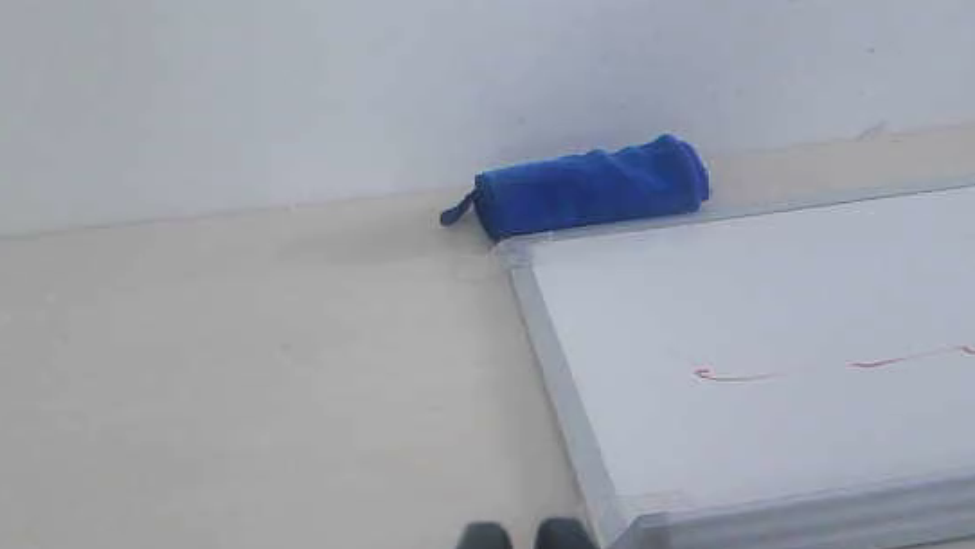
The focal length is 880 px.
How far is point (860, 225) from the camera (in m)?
0.566
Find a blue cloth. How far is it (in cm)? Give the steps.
Position in the image: (655, 179)
Edge pixels: (453, 207), (704, 169)
Size in the image = √((704 − 453)² + (207 − 169)²) = 254 px
Real size ≈ 17.2 cm
Depth = focal length × real size / size in the image = 880 × 17.2 / 254 = 59.6 cm
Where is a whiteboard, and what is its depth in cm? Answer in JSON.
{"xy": [830, 353], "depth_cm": 45.6}
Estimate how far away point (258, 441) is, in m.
0.436
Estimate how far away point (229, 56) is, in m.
0.592
